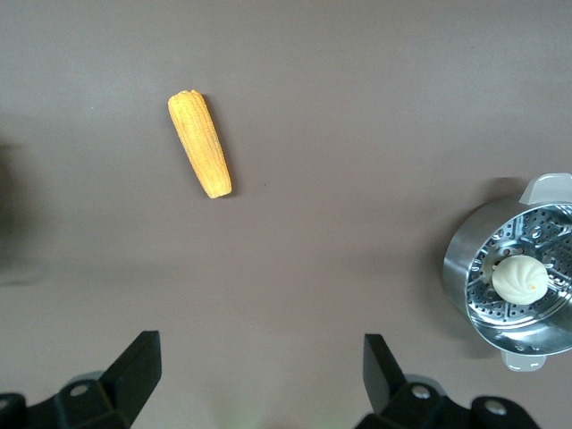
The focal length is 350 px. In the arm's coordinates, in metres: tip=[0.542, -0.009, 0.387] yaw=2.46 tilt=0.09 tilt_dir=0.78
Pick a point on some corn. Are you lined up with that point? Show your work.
Corn: at (191, 120)
Going straight down, the gripper lands at: (281, 202)
Gap right in the image ≈ -0.122 m
Gap up in the image ≈ 0.123 m
Image right, in the arm's axes = (cos(yaw), sin(yaw)) = (cos(2.46), sin(2.46)) = (-0.777, 0.630)
Image up, in the arm's axes = (-sin(yaw), cos(yaw)) = (-0.630, -0.777)
Move = gap right * image right + gap up * image up = -0.122 * (-0.777, 0.630) + 0.123 * (-0.630, -0.777) = (0.017, -0.172) m
Target = tip + move = (0.542, -0.009) + (0.017, -0.172) = (0.559, -0.181) m
Distance to move = sqrt(0.017^2 + (-0.172)^2) = 0.173 m
Lined up (within 0.02 m)? 0.173 >= 0.02, so no
